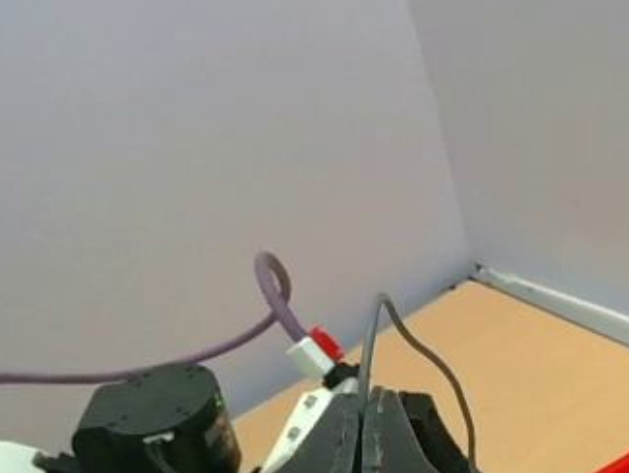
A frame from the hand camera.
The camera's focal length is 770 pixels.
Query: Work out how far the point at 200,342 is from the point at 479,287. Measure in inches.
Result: Roughly 13.8 in in a straight line.
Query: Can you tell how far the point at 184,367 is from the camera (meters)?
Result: Roughly 0.383 m.
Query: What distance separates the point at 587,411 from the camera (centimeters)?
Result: That's 69.1 cm.
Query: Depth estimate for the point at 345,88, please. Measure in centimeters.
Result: Estimated at 90.2 cm.
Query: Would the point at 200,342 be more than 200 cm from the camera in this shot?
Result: nope
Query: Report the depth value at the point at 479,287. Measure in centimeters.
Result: About 95.9 cm from the camera.
